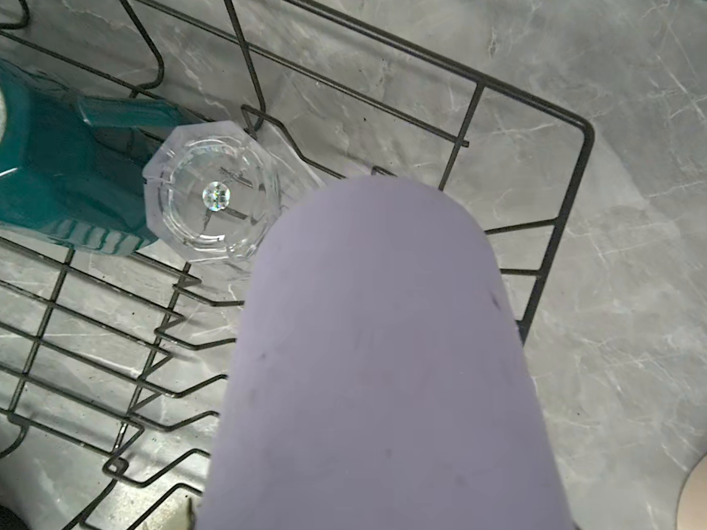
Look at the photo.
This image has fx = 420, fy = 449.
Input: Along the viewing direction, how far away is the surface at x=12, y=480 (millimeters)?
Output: 311
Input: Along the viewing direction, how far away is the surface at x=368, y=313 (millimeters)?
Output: 78
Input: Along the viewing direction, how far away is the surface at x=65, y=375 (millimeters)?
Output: 316
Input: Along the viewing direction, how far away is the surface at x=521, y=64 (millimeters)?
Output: 325
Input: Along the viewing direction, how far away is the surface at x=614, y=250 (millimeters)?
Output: 309
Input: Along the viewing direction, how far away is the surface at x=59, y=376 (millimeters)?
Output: 316
